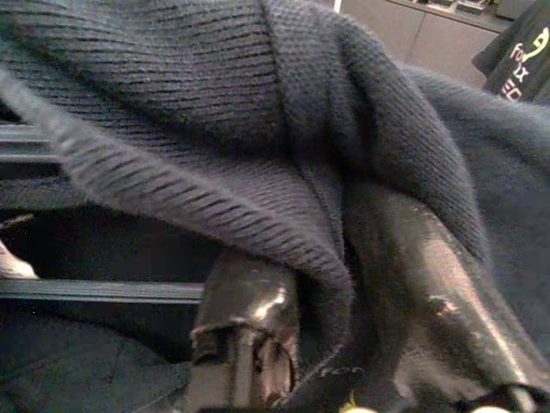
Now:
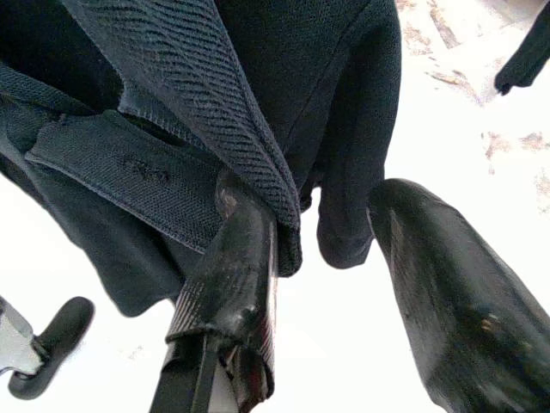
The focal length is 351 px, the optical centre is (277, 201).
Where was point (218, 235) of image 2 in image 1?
on the gripper
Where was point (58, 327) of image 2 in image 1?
out of view
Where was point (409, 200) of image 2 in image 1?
on the gripper
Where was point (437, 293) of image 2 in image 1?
on the gripper
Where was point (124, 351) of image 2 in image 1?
out of view
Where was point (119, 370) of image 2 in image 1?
out of view
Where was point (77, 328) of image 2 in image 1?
out of view
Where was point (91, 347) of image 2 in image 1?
out of view
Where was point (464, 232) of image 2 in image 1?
on the gripper
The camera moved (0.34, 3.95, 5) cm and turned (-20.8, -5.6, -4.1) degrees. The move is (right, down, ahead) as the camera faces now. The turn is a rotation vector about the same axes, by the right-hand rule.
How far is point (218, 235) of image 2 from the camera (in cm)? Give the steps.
Same point in image 1: it moves with the camera, so can't triangulate
Depth ≈ 7.1 cm
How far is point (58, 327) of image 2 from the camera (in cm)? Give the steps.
Same point in image 1: out of view, so can't triangulate
Depth ≈ 62.9 cm
